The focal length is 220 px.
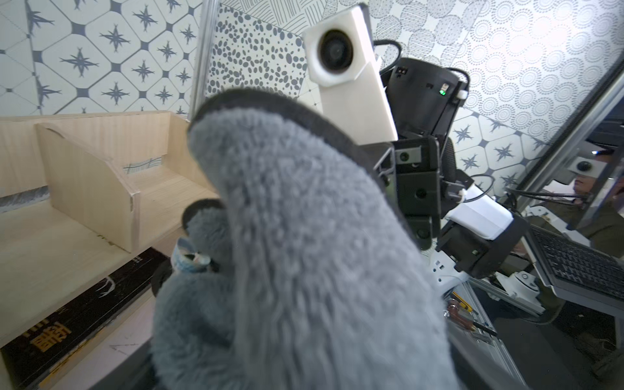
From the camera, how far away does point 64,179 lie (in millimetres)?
277

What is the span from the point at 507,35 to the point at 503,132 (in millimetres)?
220

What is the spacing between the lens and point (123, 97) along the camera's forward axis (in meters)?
0.545

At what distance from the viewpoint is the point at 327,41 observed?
126 millimetres

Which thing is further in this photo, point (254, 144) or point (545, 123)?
point (545, 123)

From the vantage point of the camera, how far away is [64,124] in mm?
281

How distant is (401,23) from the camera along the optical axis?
1.824ft

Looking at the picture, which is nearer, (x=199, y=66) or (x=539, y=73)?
(x=539, y=73)

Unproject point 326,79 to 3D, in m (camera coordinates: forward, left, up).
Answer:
(0.134, -0.010, 0.064)

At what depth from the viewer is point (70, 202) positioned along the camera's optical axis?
0.291 meters

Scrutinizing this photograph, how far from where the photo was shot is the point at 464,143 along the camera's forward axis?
2.050 feet

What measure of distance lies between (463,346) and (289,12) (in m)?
0.748

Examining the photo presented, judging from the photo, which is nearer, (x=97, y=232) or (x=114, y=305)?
(x=97, y=232)

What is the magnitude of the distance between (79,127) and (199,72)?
508mm

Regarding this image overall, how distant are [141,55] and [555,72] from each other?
1.019m

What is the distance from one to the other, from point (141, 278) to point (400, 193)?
436mm

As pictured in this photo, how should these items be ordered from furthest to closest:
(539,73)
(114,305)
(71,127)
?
(539,73)
(114,305)
(71,127)

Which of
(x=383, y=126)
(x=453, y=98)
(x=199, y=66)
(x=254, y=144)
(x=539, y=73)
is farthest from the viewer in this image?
(x=199, y=66)

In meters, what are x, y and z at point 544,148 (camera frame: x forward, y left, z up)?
(0.590, -0.638, 0.108)

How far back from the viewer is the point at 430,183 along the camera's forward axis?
5.49 inches

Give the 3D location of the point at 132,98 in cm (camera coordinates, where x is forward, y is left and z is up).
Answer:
(56.7, 46.0, 22.5)

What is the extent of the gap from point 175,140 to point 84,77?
240 millimetres

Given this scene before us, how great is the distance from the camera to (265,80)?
68.4 centimetres
